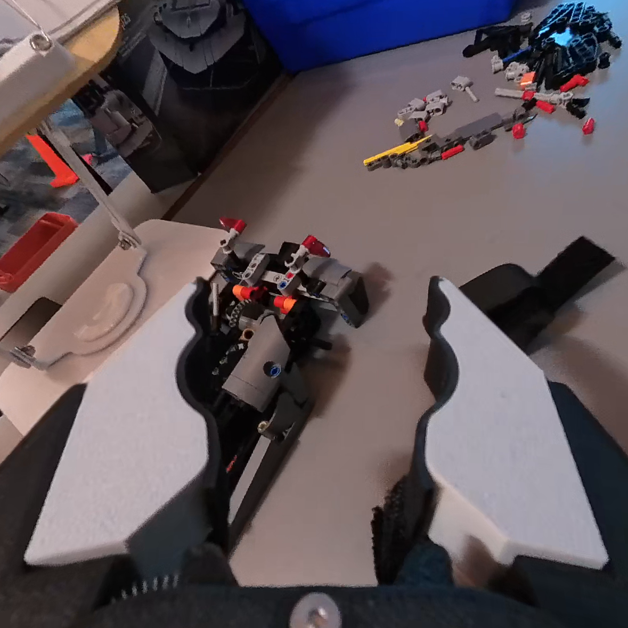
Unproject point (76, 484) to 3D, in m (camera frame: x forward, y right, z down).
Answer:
(0.069, -0.038, 0.028)

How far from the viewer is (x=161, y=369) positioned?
0.093m

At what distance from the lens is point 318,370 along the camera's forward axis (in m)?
0.256

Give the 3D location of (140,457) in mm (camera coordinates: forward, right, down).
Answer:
(73, -30, 25)

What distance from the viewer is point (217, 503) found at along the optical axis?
7.5 centimetres

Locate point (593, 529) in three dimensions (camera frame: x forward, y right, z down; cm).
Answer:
(6.1, 4.1, 3.1)

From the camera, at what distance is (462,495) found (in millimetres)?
66

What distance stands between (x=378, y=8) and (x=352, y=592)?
1.694ft

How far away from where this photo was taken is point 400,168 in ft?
1.110

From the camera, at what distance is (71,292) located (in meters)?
0.453

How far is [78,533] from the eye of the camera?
0.202 ft

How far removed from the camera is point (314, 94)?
1.600ft

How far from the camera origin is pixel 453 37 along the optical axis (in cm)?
42.8
